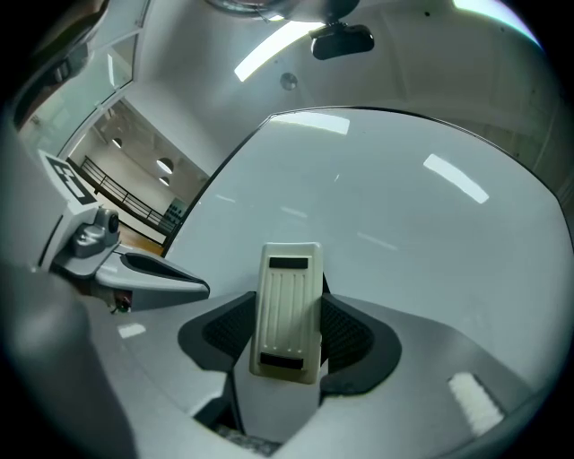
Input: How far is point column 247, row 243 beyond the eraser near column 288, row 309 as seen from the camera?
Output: 0.102 meters.
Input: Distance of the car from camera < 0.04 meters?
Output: Not in frame.
